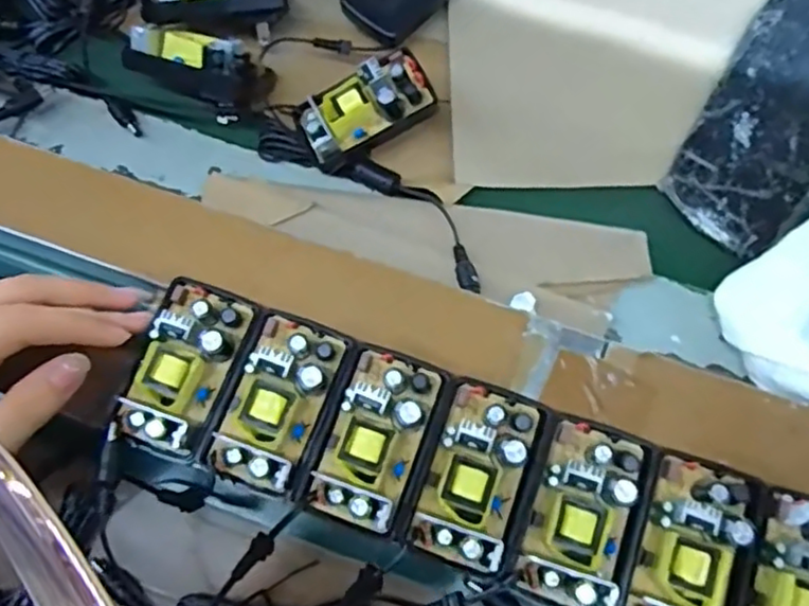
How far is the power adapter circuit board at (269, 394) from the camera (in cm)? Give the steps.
Edges: (307, 321), (246, 486)
True span: about 8.1 cm
Span in the image = sqrt((307 - 246)^2 + (486 - 321)^2) = 176 px
Focal length: about 700 px
Distance from the camera = focal length * true span / span in the image = 700 * 8.1 / 176 = 32.2 cm
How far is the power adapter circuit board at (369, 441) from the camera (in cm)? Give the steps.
Edges: (406, 355), (346, 524)
True span: about 8.0 cm
Span in the image = sqrt((406 - 346)^2 + (524 - 355)^2) = 179 px
Distance from the camera = focal length * true span / span in the image = 700 * 8.0 / 179 = 31.3 cm
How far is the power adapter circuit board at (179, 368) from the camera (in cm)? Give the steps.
Edges: (219, 289), (147, 447)
True span: about 8.1 cm
Span in the image = sqrt((219 - 147)^2 + (447 - 289)^2) = 174 px
Distance from the camera = focal length * true span / span in the image = 700 * 8.1 / 174 = 32.6 cm
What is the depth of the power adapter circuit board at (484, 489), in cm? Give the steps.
Edges: (504, 391), (450, 563)
True span: about 8.1 cm
Span in the image = sqrt((504 - 450)^2 + (563 - 391)^2) = 180 px
Distance from the camera = focal length * true span / span in the image = 700 * 8.1 / 180 = 31.5 cm
